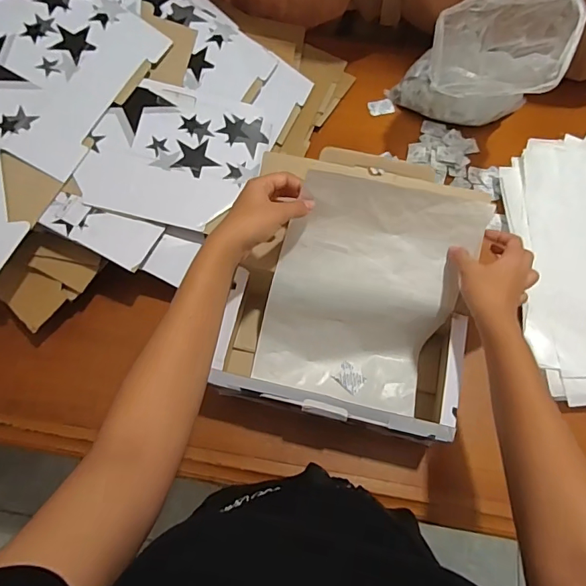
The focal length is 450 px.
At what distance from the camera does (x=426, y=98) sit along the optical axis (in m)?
0.719

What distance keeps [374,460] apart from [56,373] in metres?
0.438

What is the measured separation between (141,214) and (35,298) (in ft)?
0.597

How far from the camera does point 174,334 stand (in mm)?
394

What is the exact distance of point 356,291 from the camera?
554 millimetres

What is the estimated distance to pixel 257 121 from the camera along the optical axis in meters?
0.641

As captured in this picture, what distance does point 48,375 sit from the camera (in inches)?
23.89

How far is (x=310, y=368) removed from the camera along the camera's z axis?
23.76 inches

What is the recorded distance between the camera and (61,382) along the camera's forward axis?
1.990 ft

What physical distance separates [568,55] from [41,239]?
687mm

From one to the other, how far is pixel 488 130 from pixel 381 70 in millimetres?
214

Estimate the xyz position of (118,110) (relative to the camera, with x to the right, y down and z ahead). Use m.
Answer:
(-0.237, -0.248, 0.608)

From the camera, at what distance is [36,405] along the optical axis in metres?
0.590

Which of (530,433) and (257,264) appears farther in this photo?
(257,264)

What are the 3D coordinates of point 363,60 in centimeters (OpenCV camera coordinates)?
(12.5, -41.4, 79.9)

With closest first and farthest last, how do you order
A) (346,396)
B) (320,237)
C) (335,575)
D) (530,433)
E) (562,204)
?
1. (530,433)
2. (335,575)
3. (320,237)
4. (346,396)
5. (562,204)

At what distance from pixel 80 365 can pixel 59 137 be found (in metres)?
0.304

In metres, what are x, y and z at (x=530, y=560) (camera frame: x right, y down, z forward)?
(0.181, 0.204, 0.343)

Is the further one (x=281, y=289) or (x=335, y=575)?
(x=281, y=289)

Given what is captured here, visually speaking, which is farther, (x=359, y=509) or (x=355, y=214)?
(x=355, y=214)

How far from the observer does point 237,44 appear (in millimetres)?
706

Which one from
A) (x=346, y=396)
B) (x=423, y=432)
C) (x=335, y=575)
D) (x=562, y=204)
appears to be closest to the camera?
(x=335, y=575)

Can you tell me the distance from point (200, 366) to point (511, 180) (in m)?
0.559
